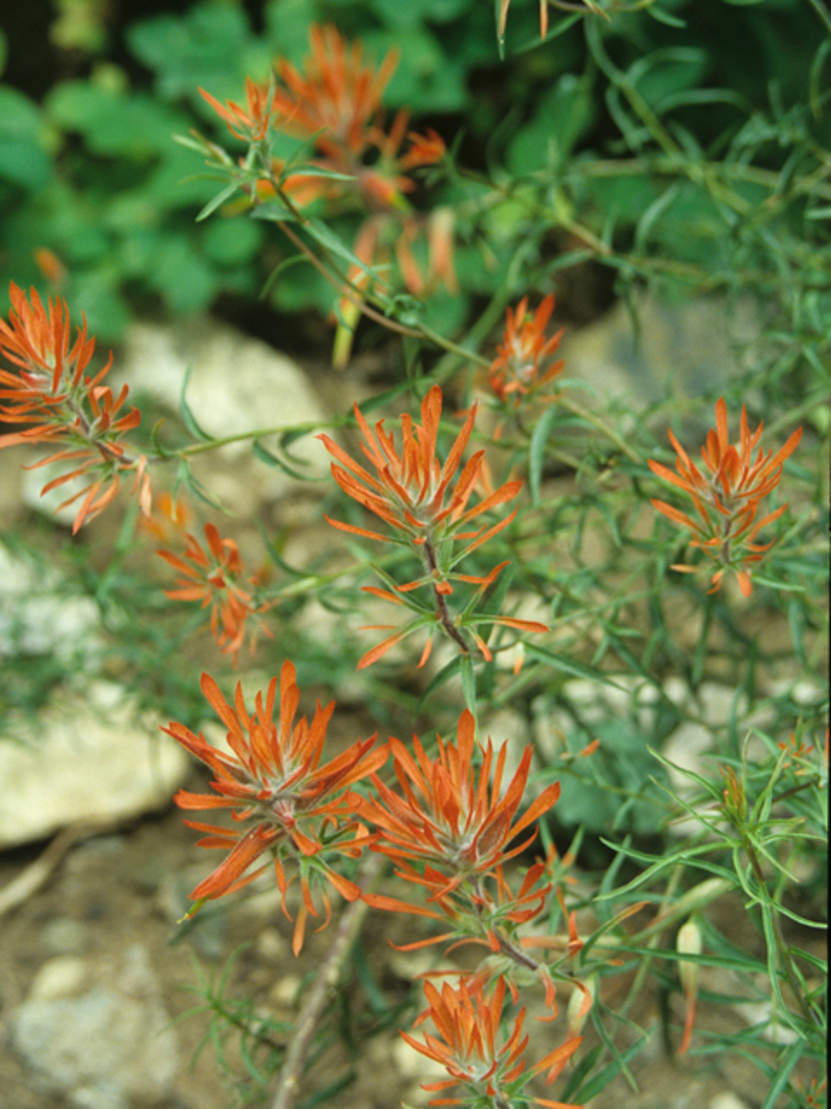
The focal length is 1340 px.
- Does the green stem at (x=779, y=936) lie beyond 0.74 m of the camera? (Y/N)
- N
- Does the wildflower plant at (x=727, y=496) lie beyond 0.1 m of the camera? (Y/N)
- Y
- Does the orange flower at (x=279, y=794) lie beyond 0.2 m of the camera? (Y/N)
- Y
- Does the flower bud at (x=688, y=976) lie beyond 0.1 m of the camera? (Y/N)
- Y
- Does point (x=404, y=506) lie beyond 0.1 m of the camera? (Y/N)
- Y
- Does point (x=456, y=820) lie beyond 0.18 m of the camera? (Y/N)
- Y
